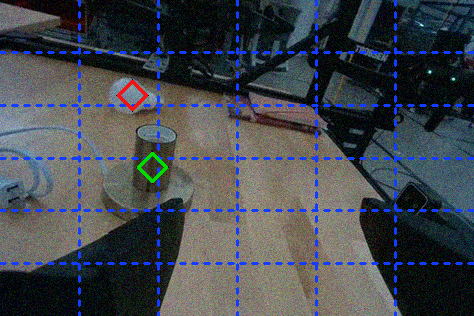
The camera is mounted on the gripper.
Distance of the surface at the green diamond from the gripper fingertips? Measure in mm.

approx. 219 millimeters

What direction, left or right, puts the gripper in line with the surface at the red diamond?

left

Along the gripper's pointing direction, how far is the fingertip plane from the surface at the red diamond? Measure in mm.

approx. 384 millimeters

